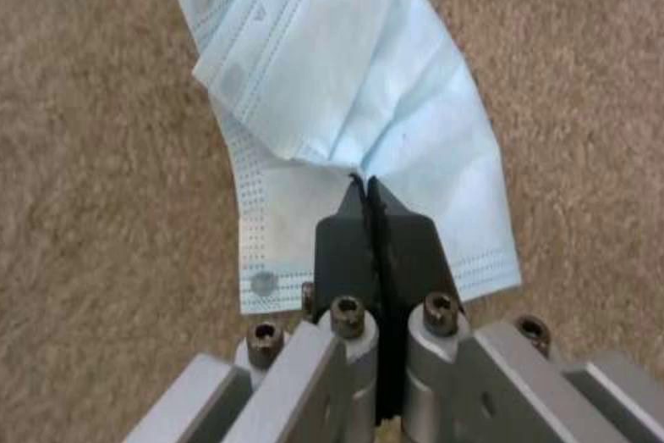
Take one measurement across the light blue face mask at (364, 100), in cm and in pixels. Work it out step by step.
Physical size ≈ 9.5 cm
Endpoints: (223, 133), (471, 77)
Size in pixels = √((471 - 223)² + (133 - 77)²) = 254 px
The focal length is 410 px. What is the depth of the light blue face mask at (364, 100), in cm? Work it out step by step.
Depth = focal length × physical size / size in pixels = 410 × 9.5 / 254 = 15.3 cm
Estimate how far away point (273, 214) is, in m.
0.15
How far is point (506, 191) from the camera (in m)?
0.16
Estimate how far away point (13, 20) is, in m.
0.14
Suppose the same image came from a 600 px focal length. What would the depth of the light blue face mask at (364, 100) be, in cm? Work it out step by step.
Depth = focal length × physical size / size in pixels = 600 × 9.5 / 254 = 22.4 cm
